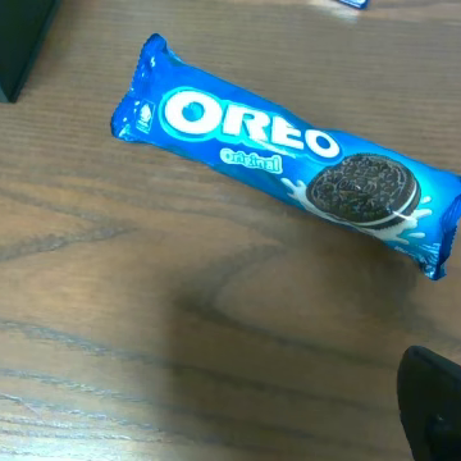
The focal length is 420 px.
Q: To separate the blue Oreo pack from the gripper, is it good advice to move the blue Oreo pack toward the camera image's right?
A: yes
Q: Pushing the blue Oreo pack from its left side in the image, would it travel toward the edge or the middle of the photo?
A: the edge
